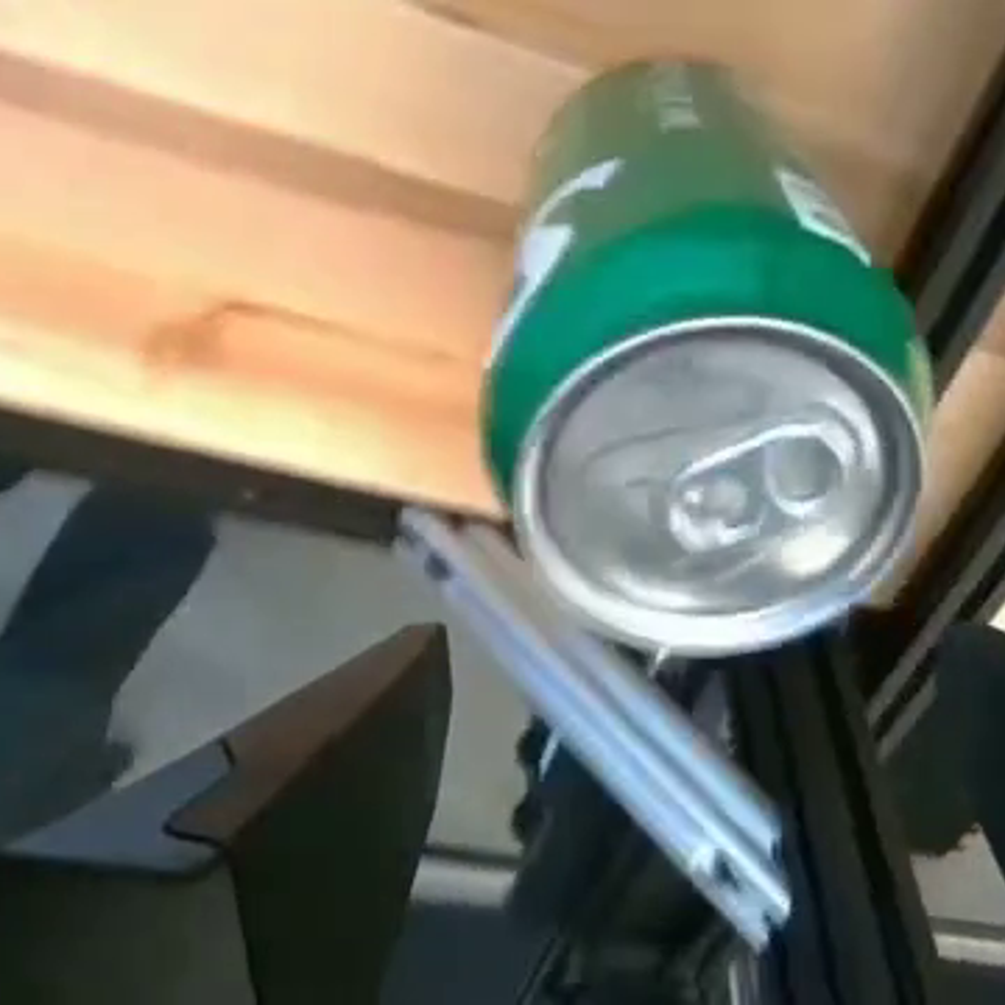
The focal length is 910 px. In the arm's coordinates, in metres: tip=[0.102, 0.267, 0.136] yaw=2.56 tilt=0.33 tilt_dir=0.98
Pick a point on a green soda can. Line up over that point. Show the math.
Green soda can: pixel (702, 395)
Going straight down, the gripper lands at: (700, 561)
Gap right in the picture ≈ -0.002 m
Gap up in the picture ≈ 0.024 m
Picture right, in the arm's axes = (cos(yaw), sin(yaw)) = (cos(2.56), sin(2.56)) = (-0.836, 0.549)
Picture up, in the arm's axes = (-sin(yaw), cos(yaw)) = (-0.549, -0.836)
Move = gap right × picture right + gap up × picture up = -0.002 × (-0.836, 0.549) + 0.024 × (-0.549, -0.836) = (-0.012, -0.021) m
Goal = tip + move = (0.102, 0.267) + (-0.012, -0.021) = (0.090, 0.246) m
Distance to move = √((-0.012)² + (-0.021)²) = 0.024 m
Lined up to begin with (within 0.02 m)? 0.024 ≥ 0.02, so no
